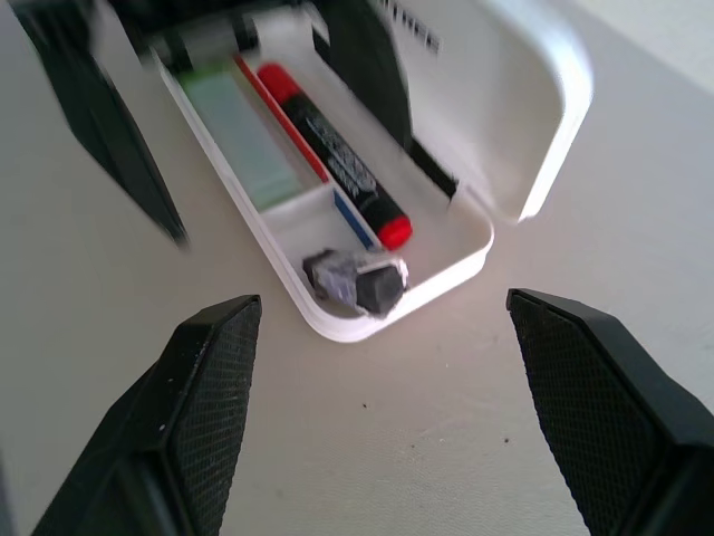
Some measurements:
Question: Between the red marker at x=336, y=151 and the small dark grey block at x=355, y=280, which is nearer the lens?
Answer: the small dark grey block

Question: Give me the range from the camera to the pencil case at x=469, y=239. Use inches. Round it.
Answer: 8 inches

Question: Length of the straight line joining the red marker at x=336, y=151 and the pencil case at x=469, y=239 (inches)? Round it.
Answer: 3 inches

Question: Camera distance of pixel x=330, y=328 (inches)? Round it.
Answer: 7 inches

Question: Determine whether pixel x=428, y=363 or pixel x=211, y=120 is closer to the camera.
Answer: pixel x=428, y=363

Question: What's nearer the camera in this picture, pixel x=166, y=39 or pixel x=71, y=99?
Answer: pixel x=71, y=99

